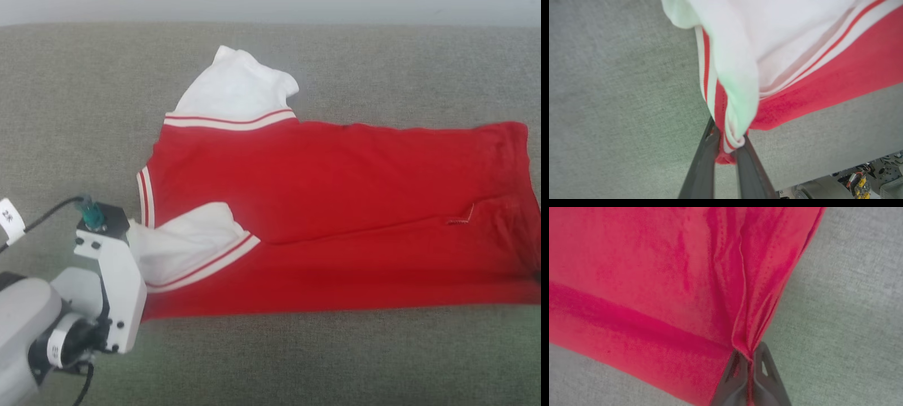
Which lies at a shorter distance from the camera: point (632, 377) or point (875, 381)?
point (875, 381)
Which lies at a shorter distance from the camera: point (800, 265) or point (605, 393)?
point (800, 265)
How far away from the viewer does the garment near (621, 265) sit? I need it in m. Leave out the unit.
0.135
